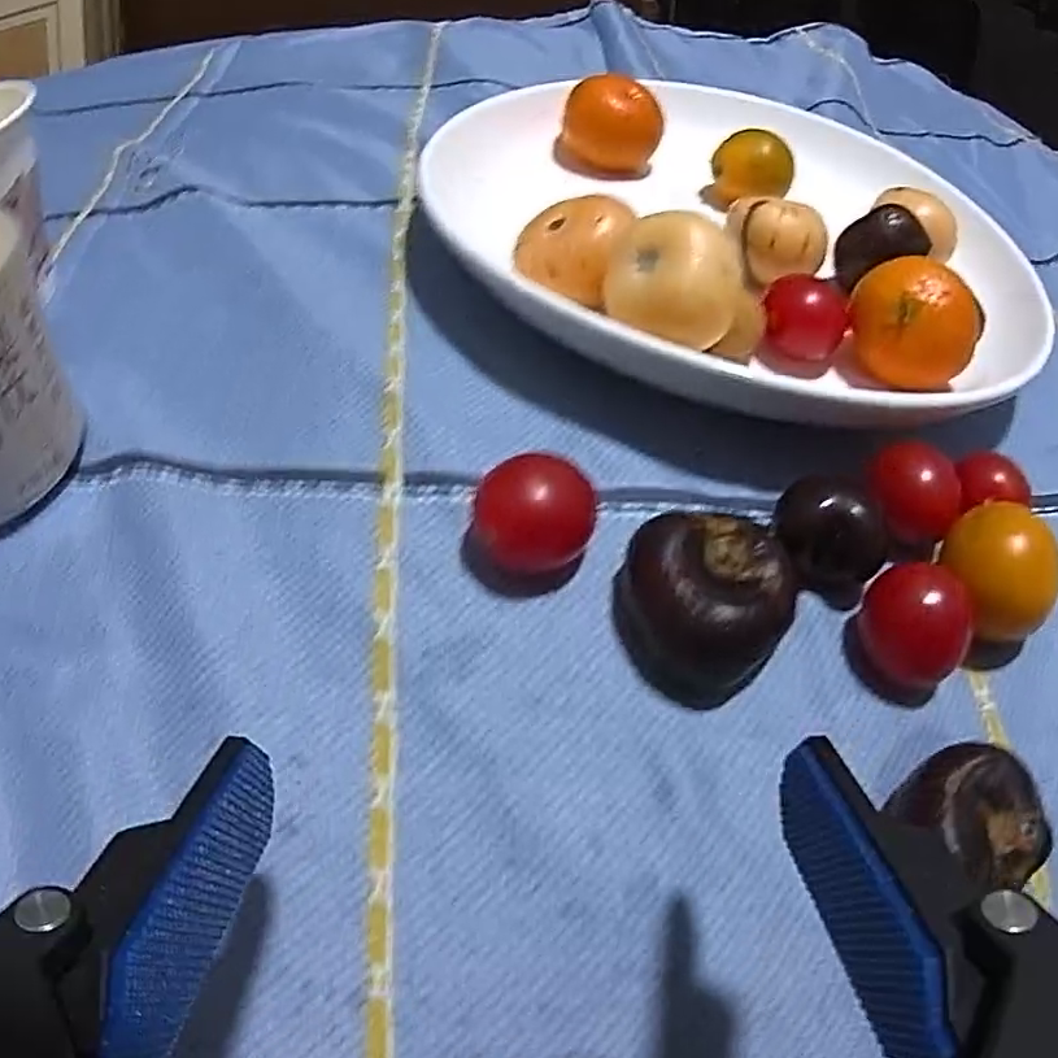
Operator: Suppose the image is mirrored so that its top and bottom trade places. Is the bigger dark fruit at (979, 793) then on the right or left side?
Robot: right
Operator: If this photo were rotated 180 degrees, which side of the bigger dark fruit at (979, 793) would the tomato at (532, 513) be on: left or right?
Robot: right
